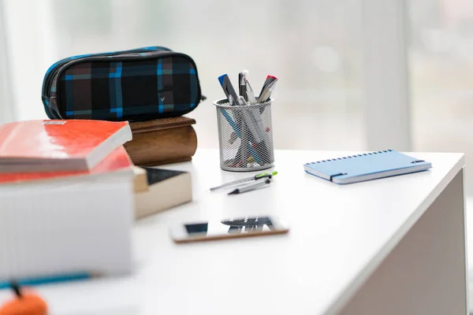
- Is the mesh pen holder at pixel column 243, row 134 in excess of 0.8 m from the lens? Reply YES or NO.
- YES
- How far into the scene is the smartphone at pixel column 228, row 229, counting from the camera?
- 1.31 m
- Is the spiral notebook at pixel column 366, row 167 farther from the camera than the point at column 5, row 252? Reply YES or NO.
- YES
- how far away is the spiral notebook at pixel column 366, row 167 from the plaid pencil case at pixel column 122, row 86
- 0.38 m
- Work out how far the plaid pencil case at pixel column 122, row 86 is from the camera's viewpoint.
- 1.63 m
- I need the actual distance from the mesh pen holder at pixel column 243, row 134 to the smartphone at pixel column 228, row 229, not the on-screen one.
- 0.31 m
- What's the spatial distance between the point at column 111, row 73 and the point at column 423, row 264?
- 0.56 m
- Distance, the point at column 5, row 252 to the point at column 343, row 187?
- 0.51 m
